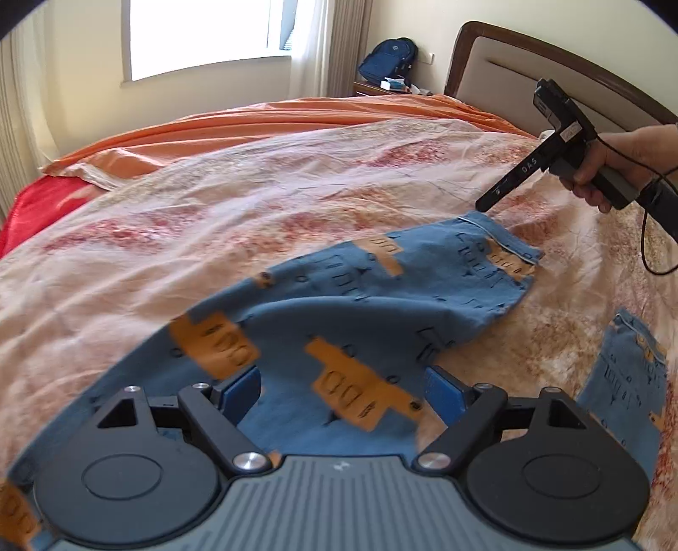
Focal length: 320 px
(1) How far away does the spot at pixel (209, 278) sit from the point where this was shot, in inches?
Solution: 10.4 in
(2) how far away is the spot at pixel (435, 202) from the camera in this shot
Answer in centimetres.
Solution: 42.5 cm
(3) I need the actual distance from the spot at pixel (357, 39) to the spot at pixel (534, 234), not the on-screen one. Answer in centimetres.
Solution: 247.3 cm
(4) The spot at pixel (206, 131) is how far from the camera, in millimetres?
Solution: 769 mm
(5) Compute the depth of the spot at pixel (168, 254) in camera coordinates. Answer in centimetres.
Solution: 30.7 cm
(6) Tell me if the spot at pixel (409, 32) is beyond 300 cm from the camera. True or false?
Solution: False
